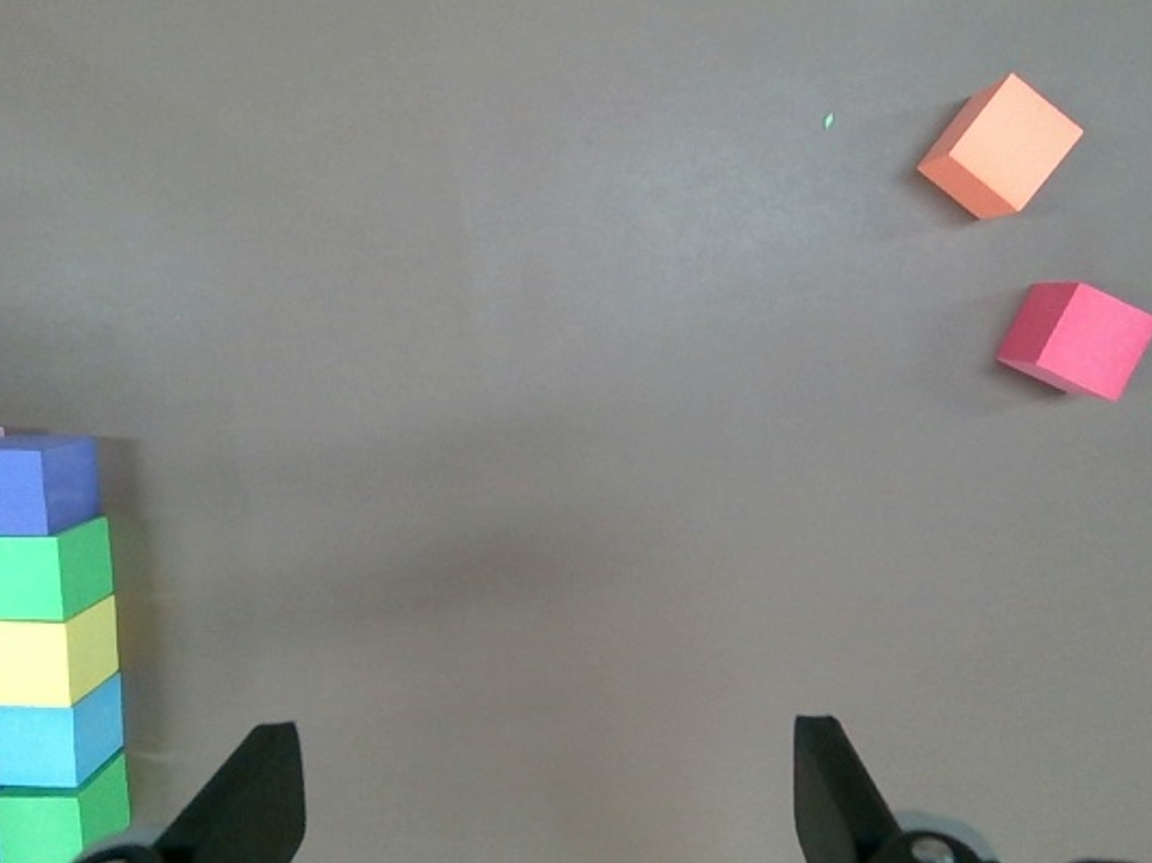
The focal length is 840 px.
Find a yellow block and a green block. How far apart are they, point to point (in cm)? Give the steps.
Yellow block: pixel (35, 663), depth ≈ 56.4 cm
Green block: pixel (42, 577), depth ≈ 55.5 cm
Gap across the image ≈ 6.1 cm
Depth gap = 56.4 - 55.5 = 0.9 cm
Distance = √(gap across the image² + depth gap²) = √(6.1² + 0.9²) = 6.2 cm
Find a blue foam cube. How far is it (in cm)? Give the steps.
Location: (22, 482)
Edges: (24, 434), (29, 533)
Size in the image = √((29 - 24)² + (533 - 434)²) = 99 px
Real size ≈ 7.0 cm
Depth = focal length × real size / size in the image = 840 × 7.0 / 99 = 59.4 cm
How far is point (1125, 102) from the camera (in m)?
0.572
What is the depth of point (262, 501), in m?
0.618
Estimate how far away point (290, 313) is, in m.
0.597
